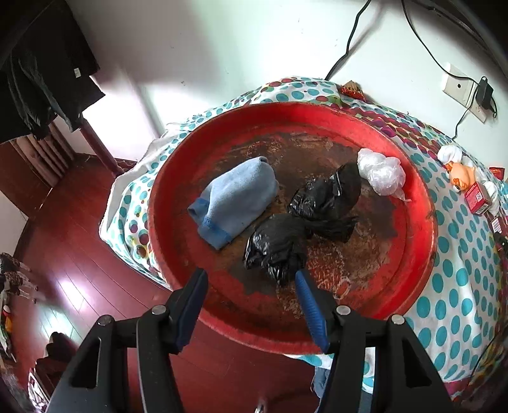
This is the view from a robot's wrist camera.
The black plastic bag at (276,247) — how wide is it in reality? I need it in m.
~0.049 m

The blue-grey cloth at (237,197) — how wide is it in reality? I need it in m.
~0.058 m

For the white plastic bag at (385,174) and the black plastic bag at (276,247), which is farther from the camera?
the white plastic bag

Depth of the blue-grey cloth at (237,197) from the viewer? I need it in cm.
~18.6 cm

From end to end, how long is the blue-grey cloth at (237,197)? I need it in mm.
~97 mm

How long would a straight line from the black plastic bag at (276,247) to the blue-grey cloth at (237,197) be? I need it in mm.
~67 mm

